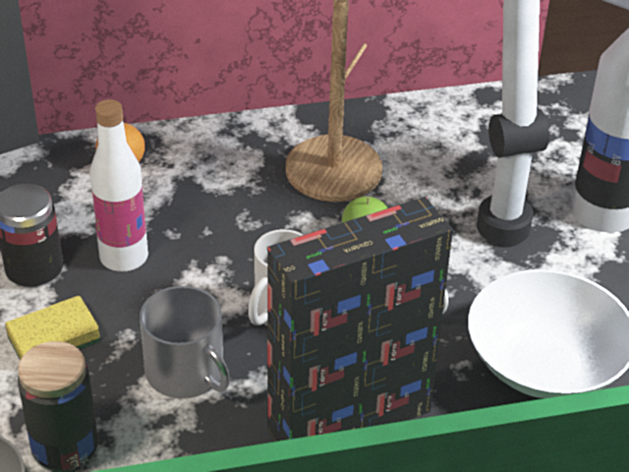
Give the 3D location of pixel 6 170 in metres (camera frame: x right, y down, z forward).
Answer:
(-0.414, -0.088, 1.784)

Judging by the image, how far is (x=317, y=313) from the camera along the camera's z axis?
129.1cm

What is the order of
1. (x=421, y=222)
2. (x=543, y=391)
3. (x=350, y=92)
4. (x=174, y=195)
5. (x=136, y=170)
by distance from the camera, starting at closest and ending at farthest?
(x=421, y=222)
(x=543, y=391)
(x=136, y=170)
(x=174, y=195)
(x=350, y=92)

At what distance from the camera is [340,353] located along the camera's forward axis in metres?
1.349

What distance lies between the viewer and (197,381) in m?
1.485

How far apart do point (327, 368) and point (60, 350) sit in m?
0.277

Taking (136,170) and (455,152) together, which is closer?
(136,170)

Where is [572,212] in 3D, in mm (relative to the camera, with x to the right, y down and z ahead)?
(339, -30, 1744)

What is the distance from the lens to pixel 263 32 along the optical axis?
2.112 metres

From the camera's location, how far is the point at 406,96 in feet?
6.317

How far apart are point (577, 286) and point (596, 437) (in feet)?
1.212

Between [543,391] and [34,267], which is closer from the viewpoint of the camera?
[543,391]

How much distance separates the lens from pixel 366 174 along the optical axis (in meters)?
1.774

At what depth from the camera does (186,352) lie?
57.02 inches

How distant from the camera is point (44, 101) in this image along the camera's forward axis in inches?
83.05

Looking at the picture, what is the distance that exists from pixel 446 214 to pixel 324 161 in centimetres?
18.3

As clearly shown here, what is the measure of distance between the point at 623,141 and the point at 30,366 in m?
0.758

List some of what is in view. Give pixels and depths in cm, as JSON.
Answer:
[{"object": "box", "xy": [356, 322], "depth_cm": 132.8}, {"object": "bowl", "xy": [550, 332], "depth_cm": 158.1}]
